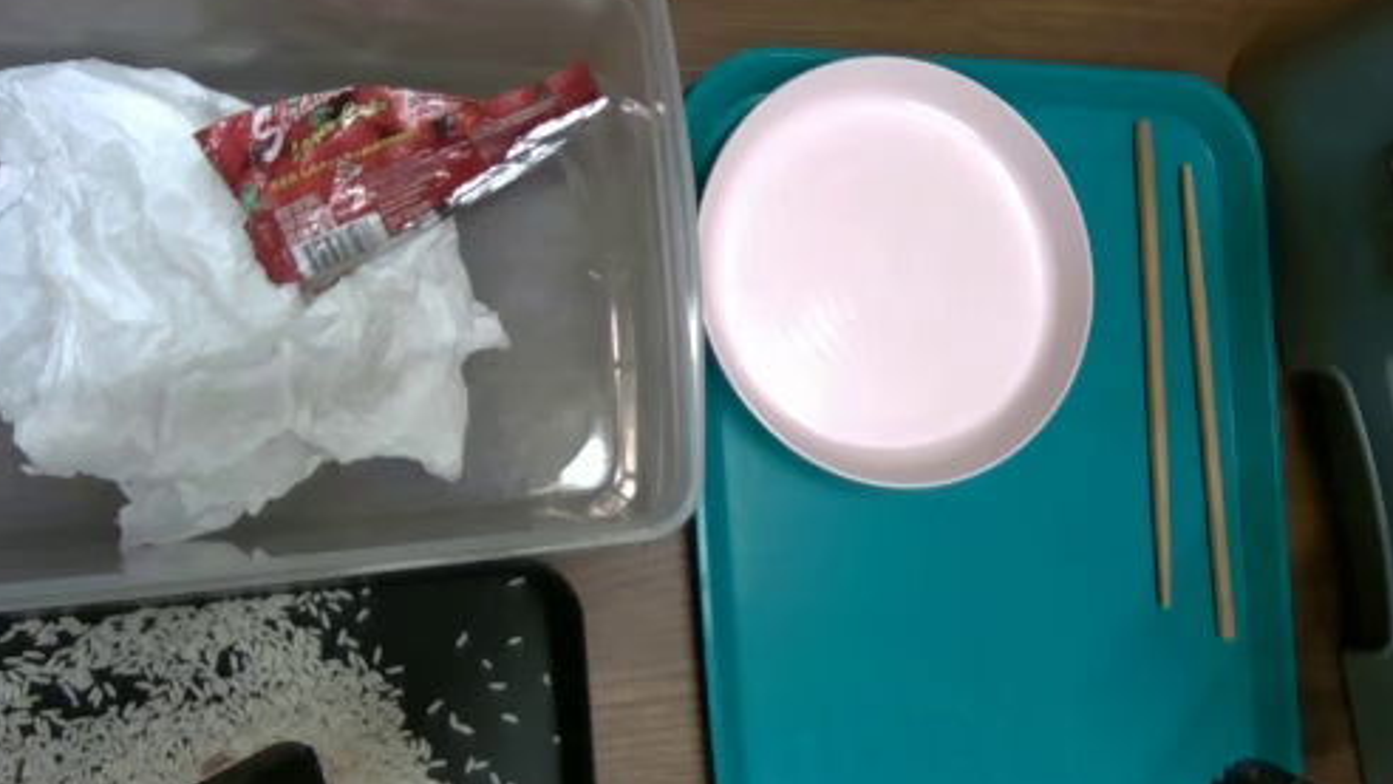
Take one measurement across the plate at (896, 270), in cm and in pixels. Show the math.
Physical span ~ 19.0 cm
Edges: (896, 58), (896, 488)
Apparent span = 488 - 58 = 430 px
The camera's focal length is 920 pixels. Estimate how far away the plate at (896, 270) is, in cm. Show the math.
Depth = focal length * physical span / apparent span = 920 * 19.0 / 430 = 40.7 cm
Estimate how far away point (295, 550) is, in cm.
33.7
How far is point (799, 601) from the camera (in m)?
0.41
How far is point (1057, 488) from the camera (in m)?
0.45
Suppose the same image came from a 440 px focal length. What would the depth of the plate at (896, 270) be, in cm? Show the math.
Depth = focal length * physical span / apparent span = 440 * 19.0 / 430 = 19.4 cm
